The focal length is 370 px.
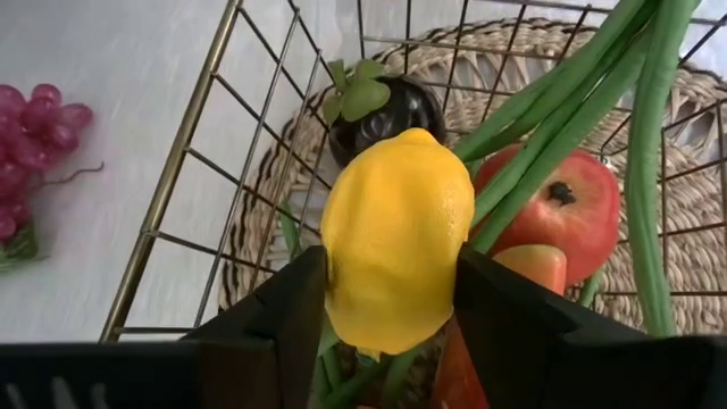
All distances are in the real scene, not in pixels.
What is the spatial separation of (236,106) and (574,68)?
0.22 meters

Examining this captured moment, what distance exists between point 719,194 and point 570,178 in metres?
0.14

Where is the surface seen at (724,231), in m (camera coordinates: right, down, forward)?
(0.209, 0.017, 0.211)

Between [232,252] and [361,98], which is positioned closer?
[361,98]

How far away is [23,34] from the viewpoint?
30.9cm

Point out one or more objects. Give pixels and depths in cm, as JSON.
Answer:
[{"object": "yellow lemon", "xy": [397, 238], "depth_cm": 9.6}, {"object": "red apple", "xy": [565, 201], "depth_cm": 15.4}]

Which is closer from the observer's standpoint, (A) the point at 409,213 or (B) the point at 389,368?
(A) the point at 409,213

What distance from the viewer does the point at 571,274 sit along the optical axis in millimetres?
157

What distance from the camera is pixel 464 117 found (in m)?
0.25

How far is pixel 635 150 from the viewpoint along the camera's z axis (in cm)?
11.7

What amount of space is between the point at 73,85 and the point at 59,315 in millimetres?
176

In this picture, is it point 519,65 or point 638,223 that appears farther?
point 519,65

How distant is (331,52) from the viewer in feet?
0.91

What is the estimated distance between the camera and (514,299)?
0.235ft

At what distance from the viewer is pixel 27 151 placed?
23.7 centimetres

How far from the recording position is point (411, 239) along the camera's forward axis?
96 millimetres

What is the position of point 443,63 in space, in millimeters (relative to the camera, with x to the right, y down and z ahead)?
(59, -98, 260)
